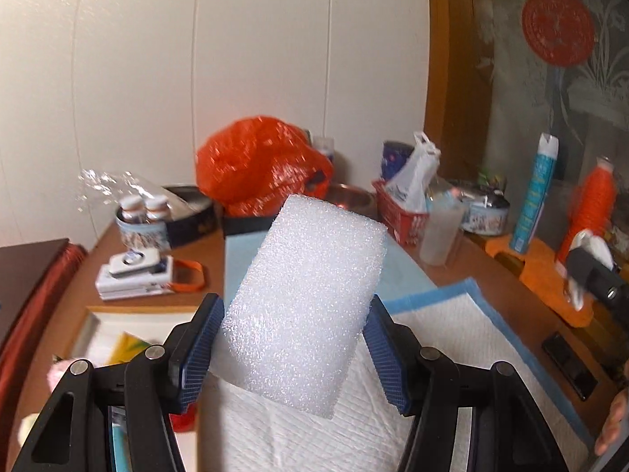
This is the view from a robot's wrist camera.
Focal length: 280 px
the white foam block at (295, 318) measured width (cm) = 5.0
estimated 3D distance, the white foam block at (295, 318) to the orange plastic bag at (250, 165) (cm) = 50.6
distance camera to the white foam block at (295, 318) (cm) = 10.0
